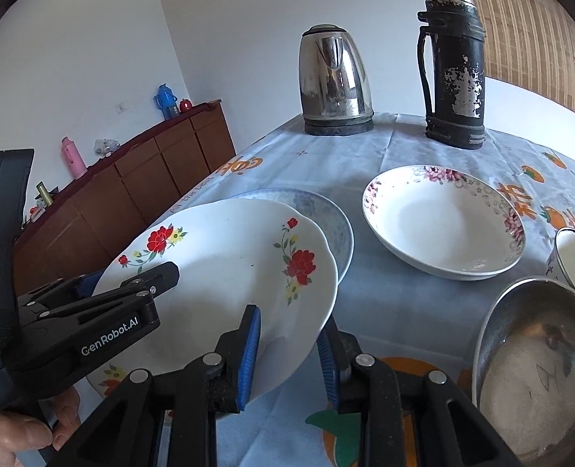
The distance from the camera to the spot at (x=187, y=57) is 1851 mm.
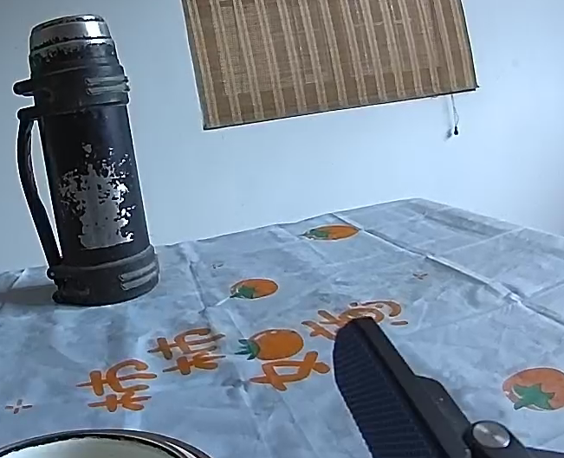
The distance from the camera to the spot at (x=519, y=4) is 2112 mm.
